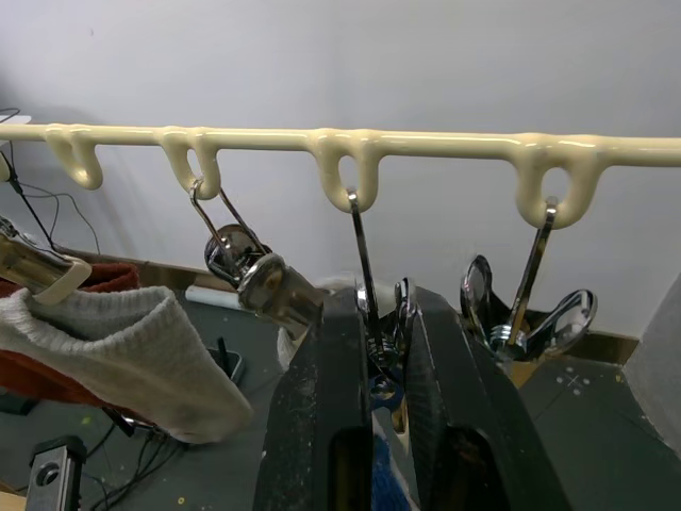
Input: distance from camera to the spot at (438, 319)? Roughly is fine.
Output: It's 8 cm away.
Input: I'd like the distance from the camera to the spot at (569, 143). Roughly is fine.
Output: Roughly 9 cm.
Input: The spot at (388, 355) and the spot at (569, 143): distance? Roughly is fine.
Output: Close to 6 cm.
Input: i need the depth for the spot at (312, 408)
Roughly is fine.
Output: That's 6 cm.
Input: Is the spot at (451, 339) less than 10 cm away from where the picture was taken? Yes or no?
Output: Yes.
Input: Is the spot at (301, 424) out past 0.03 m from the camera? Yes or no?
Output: Yes.
